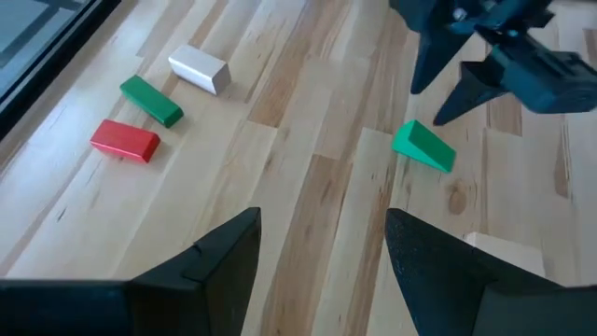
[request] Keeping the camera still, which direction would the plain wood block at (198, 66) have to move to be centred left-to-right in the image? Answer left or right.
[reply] right
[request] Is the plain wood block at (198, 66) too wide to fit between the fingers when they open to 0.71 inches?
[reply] yes
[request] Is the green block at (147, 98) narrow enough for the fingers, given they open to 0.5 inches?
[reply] no
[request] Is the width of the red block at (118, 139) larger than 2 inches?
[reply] no
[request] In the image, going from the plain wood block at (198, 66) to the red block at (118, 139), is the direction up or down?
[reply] down
